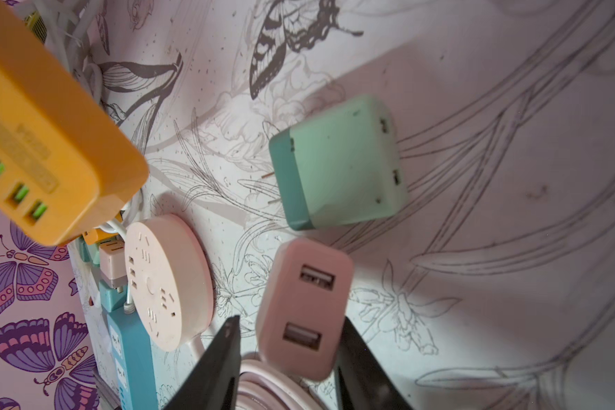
- What forward distance along the gripper's axis separates the fingertips from the plug at (165, 259)?
- 7.4 cm
- State whether the plug at (165, 259) appears left or right of the gripper.
- Left
